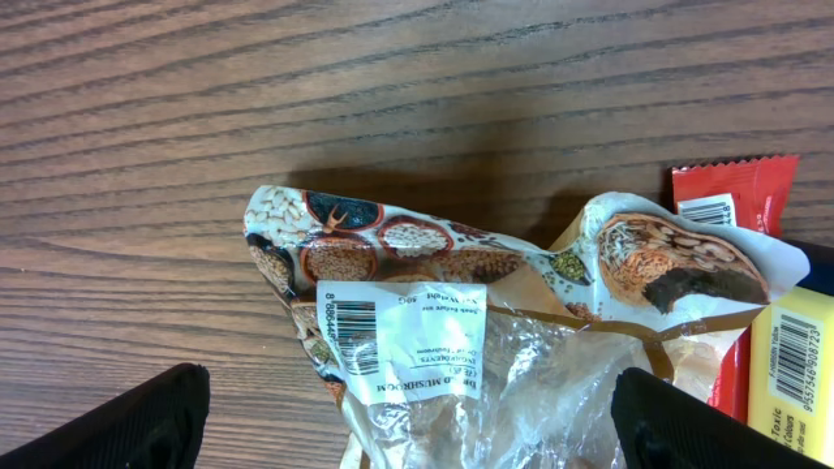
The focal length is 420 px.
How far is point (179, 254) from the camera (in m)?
0.164
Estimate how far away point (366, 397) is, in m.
0.130
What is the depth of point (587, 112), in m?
0.129
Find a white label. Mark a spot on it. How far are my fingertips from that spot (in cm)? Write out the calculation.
Where the fingertips would meet: pixel (412, 388), depth ≈ 9.5 cm
White label: pixel (390, 340), depth ≈ 12.2 cm
Forward = object depth - fingertip depth = 12.2 - 9.5 = 2.7 cm
Right of the fingertips ≈ -0.6 cm
Down from the fingertips ≈ -0.4 cm
Distance = sqrt(forward^2 + right^2 + down^2) = sqrt(2.7^2 + (-0.6)^2 + (-0.4)^2) = 2.8 cm
